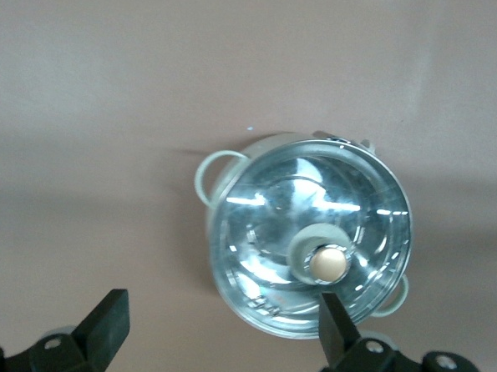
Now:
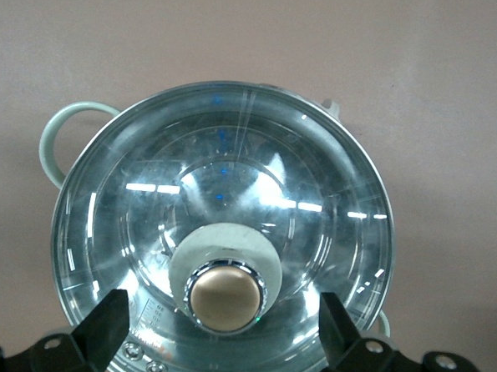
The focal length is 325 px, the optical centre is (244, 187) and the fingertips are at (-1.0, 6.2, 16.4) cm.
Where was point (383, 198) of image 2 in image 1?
[403, 200]
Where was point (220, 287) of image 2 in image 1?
[328, 259]
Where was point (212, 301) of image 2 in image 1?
[324, 266]
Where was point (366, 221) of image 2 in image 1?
[391, 215]
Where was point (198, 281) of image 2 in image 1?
[314, 256]
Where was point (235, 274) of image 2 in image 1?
[335, 252]
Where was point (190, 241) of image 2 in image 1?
[301, 235]
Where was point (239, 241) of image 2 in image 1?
[328, 233]
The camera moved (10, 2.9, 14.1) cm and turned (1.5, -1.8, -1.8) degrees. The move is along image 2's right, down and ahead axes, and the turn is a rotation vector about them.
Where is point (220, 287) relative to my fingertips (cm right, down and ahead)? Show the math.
Match in image 1: (328, 259)
Lens distortion: small
Corrected for the turn = (328, 259) rotated by (-1.5, 1.8, 1.8) degrees = (337, 271)
Parallax in x = 337 - 220 = 117 px
Pixels from centre = 337 - 244 = 93 px
Depth = (focal length · move right - pixels from centre · move ahead) / parallax = (325 · 10 - 93 · 14.1) / 117 = (3250 - 1311.3) / 117 = 1938.7 / 117 = 16.6 cm
Right of the camera = (x - centre x) · depth / focal length = (220 - 244) · 16.6 / 325 = -1.2 cm
Down from the camera = (y - centre y) · depth / focal length = (287 - 187) · 16.6 / 325 = 5.1 cm
Offset = (right, down, depth) - fingertips = (-1.2, 5.1, 16.6) - (-1.0, 6.2, 16.4) = (-0.2, -1.1, 0.2) cm
Between the fingers? maybe
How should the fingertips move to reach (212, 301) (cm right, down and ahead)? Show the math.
Match in image 1: (324, 266)
Lens distortion: small
Corrected for the turn = (324, 266) rotated by (-1.5, 1.8, 1.8) degrees = (333, 278)
Parallax in x = 333 - 212 = 121 px
Pixels from centre = 333 - 244 = 89 px
Depth = (focal length · move right - pixels from centre · move ahead) / parallax = (325 · 10 - 89 · 14.1) / 121 = (3250 - 1254.9) / 121 = 1995.1 / 121 = 16.5 cm
Right of the camera = (x - centre x) · depth / focal length = (212 - 244) · 16.5 / 325 = -1.6 cm
Down from the camera = (y - centre y) · depth / focal length = (301 - 187) · 16.5 / 325 = 5.8 cm
Offset = (right, down, depth) - fingertips = (-1.6, 5.8, 16.5) - (-1.0, 6.2, 16.4) = (-0.6, -0.4, 0.1) cm
Between the fingers? yes
